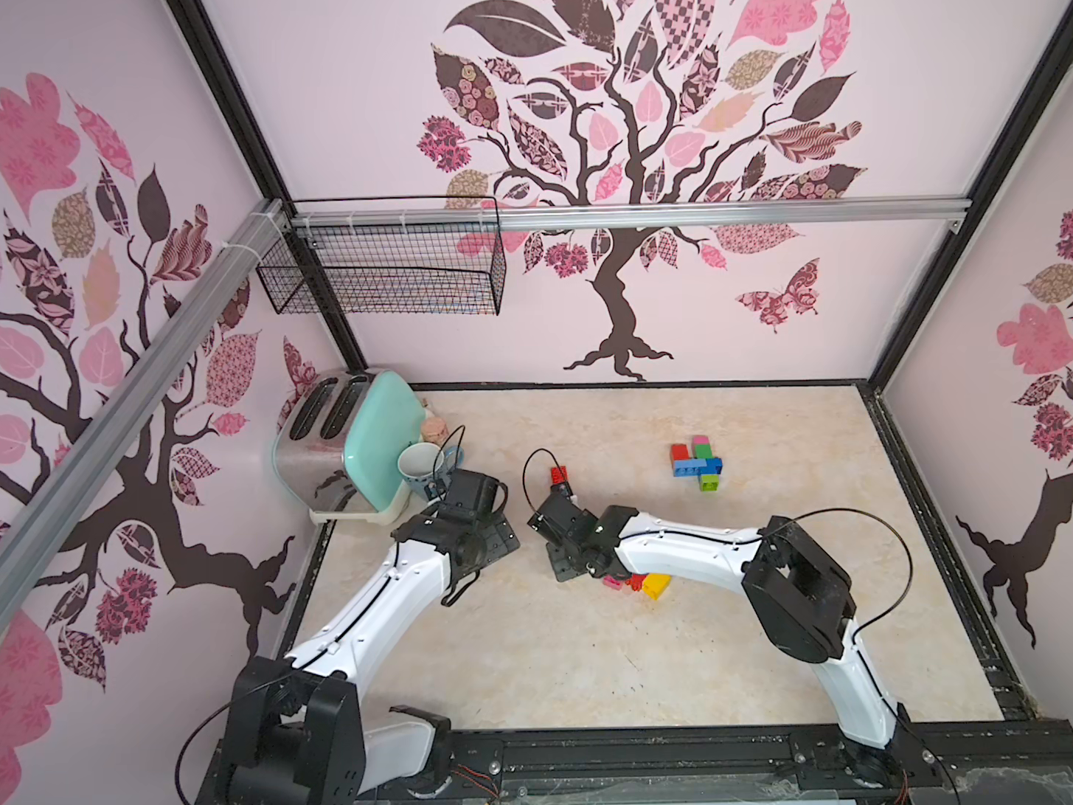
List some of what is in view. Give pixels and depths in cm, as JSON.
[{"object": "blue long lego brick", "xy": [698, 466], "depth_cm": 105.6}, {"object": "mint green toaster", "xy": [338, 441], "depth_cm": 89.7}, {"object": "pink patterned small jar", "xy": [434, 430], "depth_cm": 101.1}, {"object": "black wire basket", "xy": [445, 256], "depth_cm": 96.0}]
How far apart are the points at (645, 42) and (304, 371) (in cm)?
80.7
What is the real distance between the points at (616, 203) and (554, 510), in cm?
56.4
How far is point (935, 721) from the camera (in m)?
0.796
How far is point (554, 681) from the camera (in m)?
0.832
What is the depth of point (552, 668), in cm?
84.4
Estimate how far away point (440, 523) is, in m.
0.619
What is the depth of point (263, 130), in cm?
83.7
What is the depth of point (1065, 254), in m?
0.776
